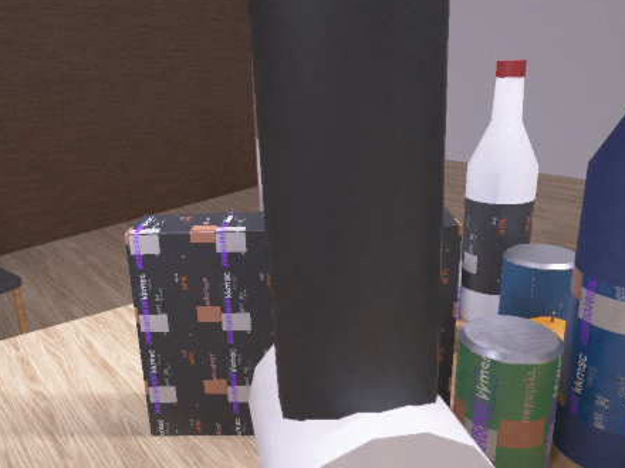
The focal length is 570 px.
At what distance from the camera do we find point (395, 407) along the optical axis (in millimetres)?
251

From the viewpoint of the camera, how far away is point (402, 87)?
0.692 ft

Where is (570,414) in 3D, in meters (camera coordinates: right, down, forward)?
(0.202, 0.143, 0.459)

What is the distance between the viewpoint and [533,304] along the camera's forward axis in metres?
0.590

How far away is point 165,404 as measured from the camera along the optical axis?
481mm

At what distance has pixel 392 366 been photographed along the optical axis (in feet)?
0.802

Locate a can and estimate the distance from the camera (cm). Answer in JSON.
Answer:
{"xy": [509, 392], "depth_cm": 41.2}

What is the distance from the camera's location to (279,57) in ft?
0.699

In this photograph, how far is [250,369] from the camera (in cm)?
47.2

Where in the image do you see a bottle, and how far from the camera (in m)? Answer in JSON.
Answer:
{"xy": [497, 195], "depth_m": 0.647}

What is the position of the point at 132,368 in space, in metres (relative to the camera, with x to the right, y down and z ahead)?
(-0.198, 0.148, 0.604)

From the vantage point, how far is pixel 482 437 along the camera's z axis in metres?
0.432
